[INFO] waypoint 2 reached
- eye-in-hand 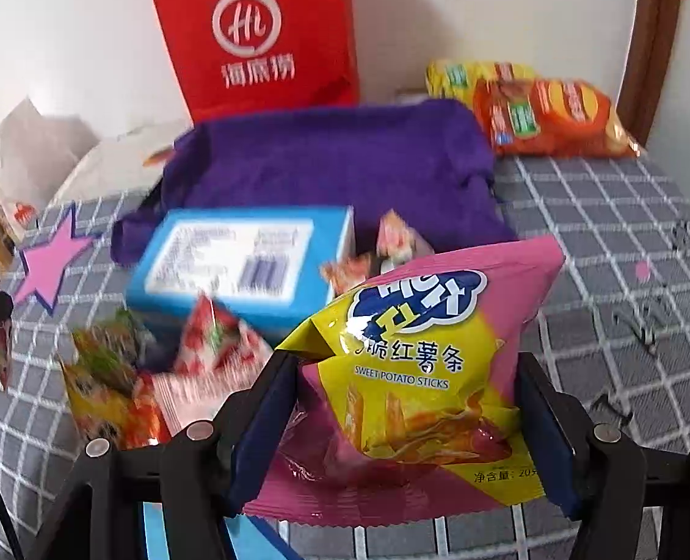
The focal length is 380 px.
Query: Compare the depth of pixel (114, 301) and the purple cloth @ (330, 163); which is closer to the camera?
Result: Going with pixel (114, 301).
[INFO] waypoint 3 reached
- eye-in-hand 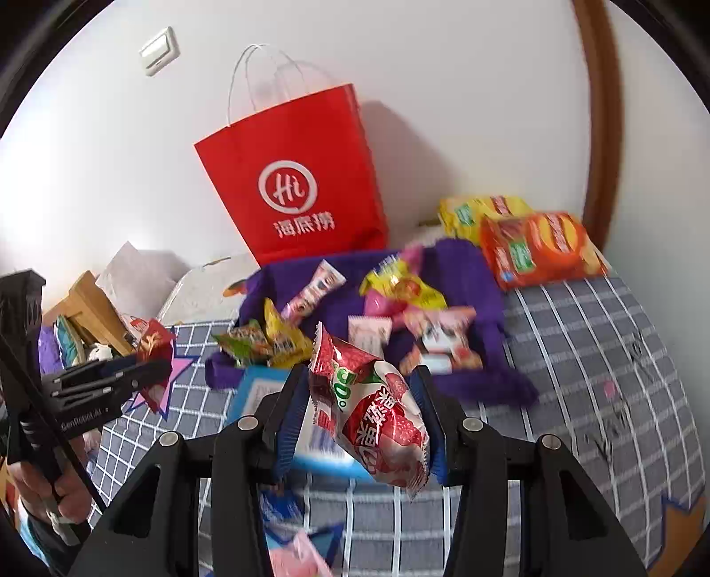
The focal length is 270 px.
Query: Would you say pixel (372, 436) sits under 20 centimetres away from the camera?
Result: Yes.
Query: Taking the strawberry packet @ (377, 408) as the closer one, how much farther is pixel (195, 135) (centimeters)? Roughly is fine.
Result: Pixel (195, 135) sits 28 centimetres further back.
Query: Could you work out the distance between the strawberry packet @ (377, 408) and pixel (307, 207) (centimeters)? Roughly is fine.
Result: Estimated: 33 centimetres.
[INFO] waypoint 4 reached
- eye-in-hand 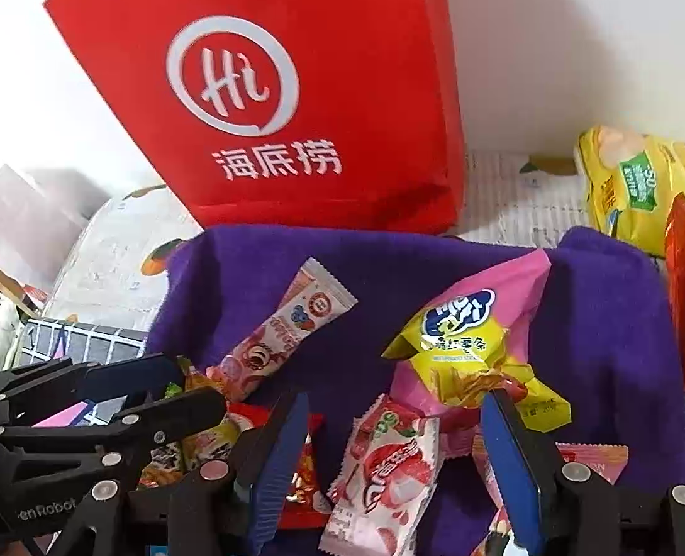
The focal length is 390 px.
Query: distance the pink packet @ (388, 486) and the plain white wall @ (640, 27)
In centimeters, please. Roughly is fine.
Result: About 36 centimetres, straight-line.
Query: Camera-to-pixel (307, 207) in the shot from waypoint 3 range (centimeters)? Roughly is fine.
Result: 37 centimetres from the camera.
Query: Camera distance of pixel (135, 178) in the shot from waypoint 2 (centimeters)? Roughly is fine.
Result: 45 centimetres, roughly.
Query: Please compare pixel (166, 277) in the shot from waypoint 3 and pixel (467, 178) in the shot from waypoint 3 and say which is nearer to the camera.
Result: Pixel (467, 178) in the shot from waypoint 3, I think.
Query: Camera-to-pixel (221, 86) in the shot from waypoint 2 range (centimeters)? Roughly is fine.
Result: Roughly 41 centimetres from the viewpoint.
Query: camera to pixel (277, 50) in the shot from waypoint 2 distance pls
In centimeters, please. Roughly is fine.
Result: Looks like 37 centimetres.
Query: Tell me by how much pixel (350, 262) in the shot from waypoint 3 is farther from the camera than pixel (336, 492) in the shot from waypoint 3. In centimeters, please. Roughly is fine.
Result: Looks like 19 centimetres.
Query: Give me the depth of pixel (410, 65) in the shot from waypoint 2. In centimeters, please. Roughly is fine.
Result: About 49 centimetres.
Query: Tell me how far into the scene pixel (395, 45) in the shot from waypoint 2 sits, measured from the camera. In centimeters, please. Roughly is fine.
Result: Looks like 47 centimetres.
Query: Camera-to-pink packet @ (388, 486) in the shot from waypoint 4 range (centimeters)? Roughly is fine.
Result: Close to 15 centimetres.
